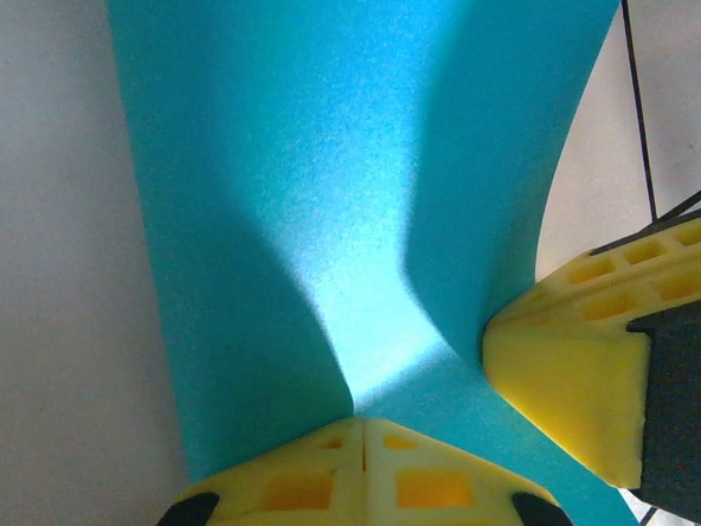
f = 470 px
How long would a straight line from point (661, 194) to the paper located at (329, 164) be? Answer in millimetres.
Roughly 142 mm
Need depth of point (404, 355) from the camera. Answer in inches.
Roughly 3.9 in
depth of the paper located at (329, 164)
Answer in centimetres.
Roughly 8.6 cm
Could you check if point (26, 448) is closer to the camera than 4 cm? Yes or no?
No
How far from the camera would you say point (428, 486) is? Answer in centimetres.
Roughly 7.1 cm
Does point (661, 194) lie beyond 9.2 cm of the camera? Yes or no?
Yes
